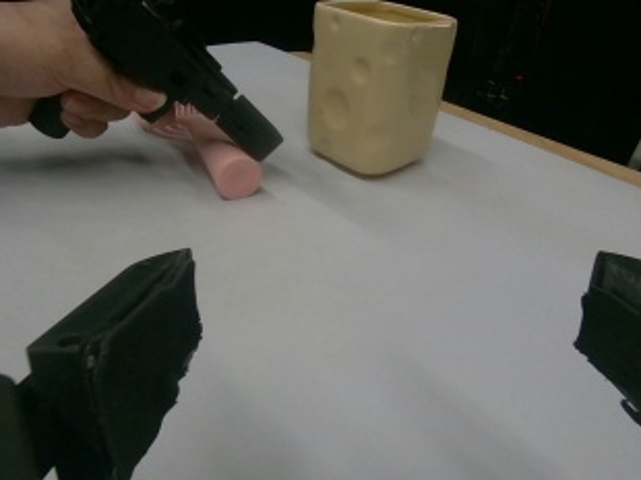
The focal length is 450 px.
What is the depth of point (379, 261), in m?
0.262
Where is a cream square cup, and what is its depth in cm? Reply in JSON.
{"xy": [381, 40], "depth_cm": 28.2}
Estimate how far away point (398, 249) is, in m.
0.273
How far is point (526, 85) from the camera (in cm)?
186.3
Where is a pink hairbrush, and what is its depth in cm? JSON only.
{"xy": [187, 127], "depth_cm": 33.6}
